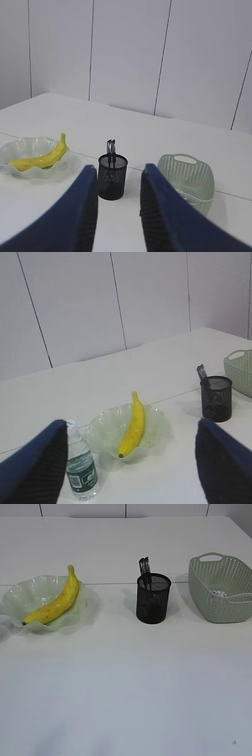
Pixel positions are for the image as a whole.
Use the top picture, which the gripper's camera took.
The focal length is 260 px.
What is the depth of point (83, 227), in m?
0.078
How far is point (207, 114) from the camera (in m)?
1.331
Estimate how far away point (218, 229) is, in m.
0.068
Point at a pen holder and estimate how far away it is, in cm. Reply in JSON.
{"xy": [112, 177], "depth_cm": 70.4}
